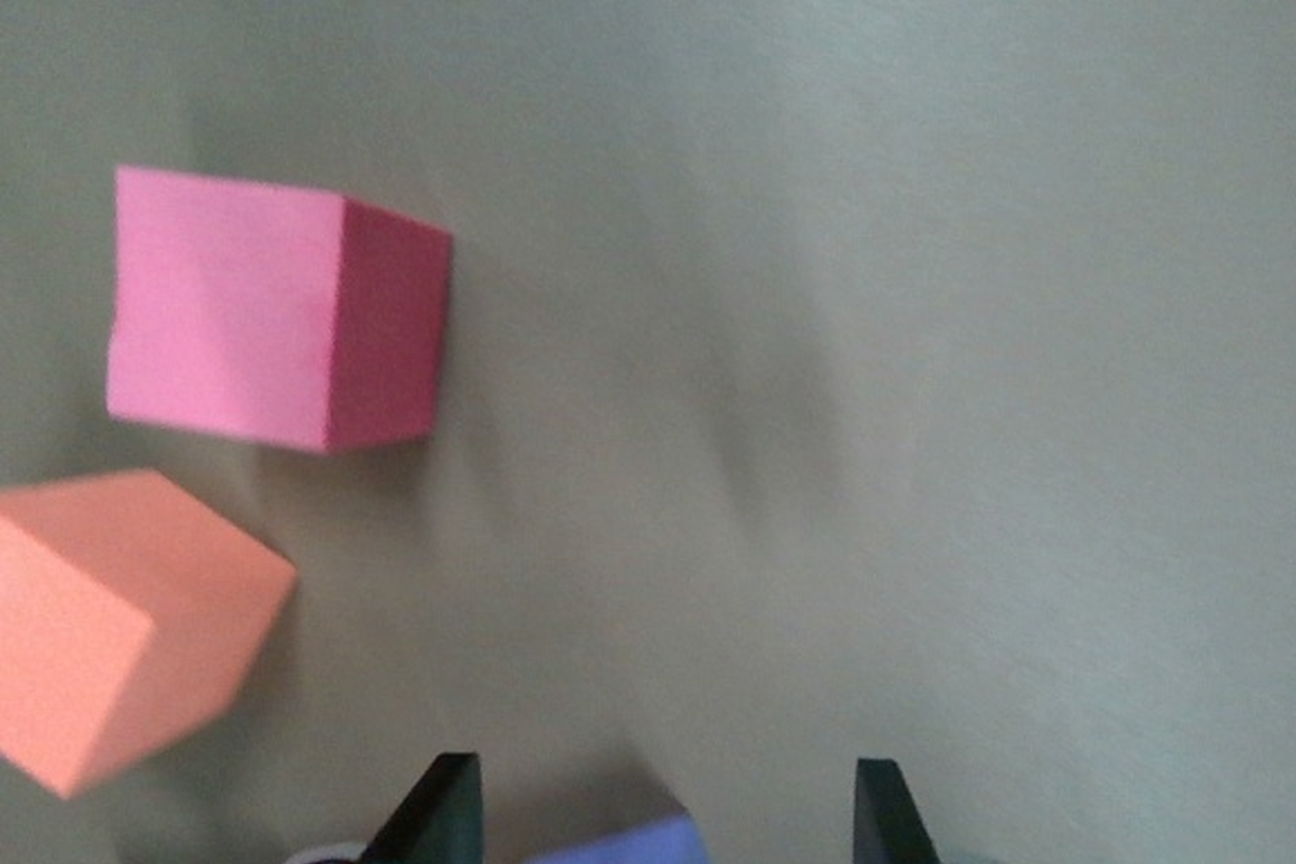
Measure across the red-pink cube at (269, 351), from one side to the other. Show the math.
Physical size: about 5.9 cm
Edges: (259, 439), (289, 189)
Size in pixels = sqrt((289 - 259)^2 + (439 - 189)^2) = 252 px
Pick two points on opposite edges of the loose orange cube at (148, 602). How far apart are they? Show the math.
Physical size: about 8.7 cm
Edges: (148, 472), (148, 753)
Size in pixels = 753 - 472 = 281 px
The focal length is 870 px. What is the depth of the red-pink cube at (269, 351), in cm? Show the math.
Distance from the camera = focal length * physical size / size in pixels = 870 * 5.9 / 252 = 20.4 cm
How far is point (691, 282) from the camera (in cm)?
24.8
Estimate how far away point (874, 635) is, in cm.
25.6
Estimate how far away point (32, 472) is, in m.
0.286
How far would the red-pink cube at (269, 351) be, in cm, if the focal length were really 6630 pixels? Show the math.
Distance from the camera = focal length * physical size / size in pixels = 6630 * 5.9 / 252 = 155.2 cm
